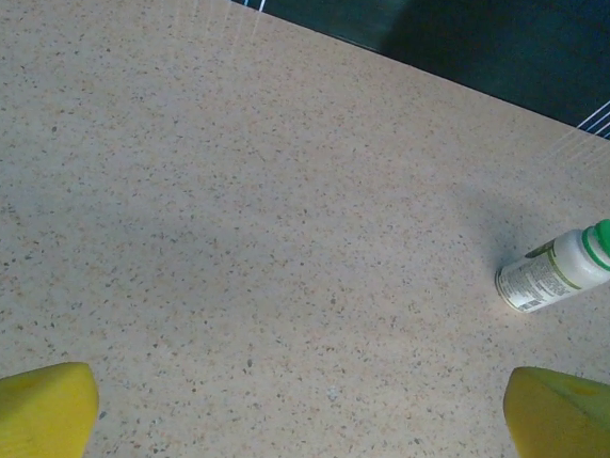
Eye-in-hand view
Camera-to-spot at x=182, y=404 range?
A) 14.9 cm
B) 25.7 cm
Answer:
B
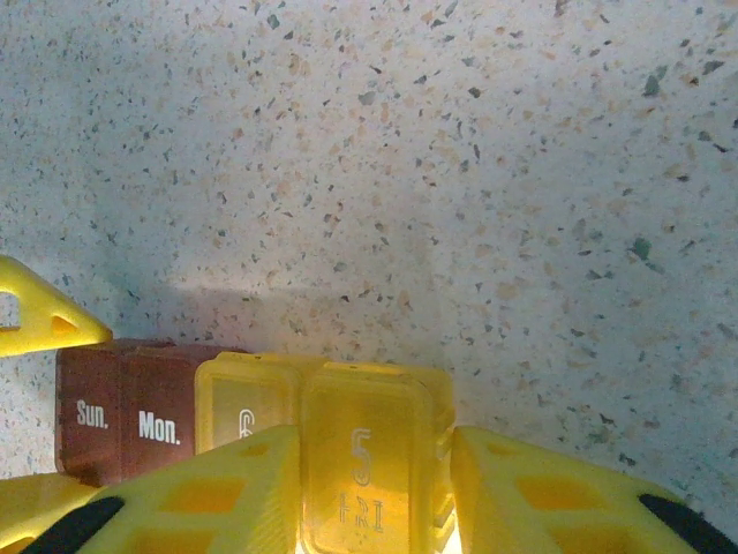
Camera-to-spot at x=250, y=207 range?
A) 18.7 cm
B) 13.1 cm
Answer:
B
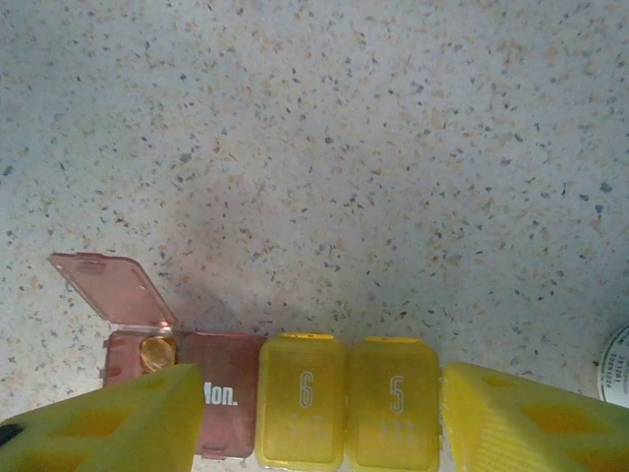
Camera-to-spot at x=566, y=63 range?
A) 15.7 cm
B) 24.5 cm
Answer:
A
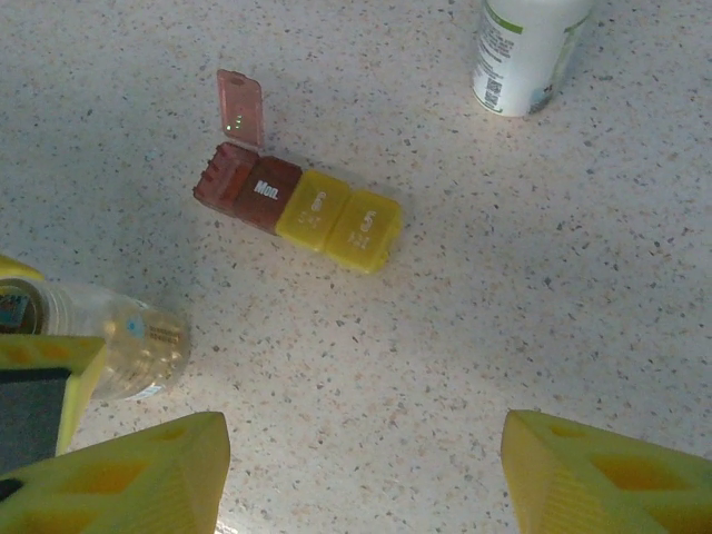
Camera-to-spot at x=451, y=365 range?
A) 10.1 cm
B) 22.1 cm
Answer:
B
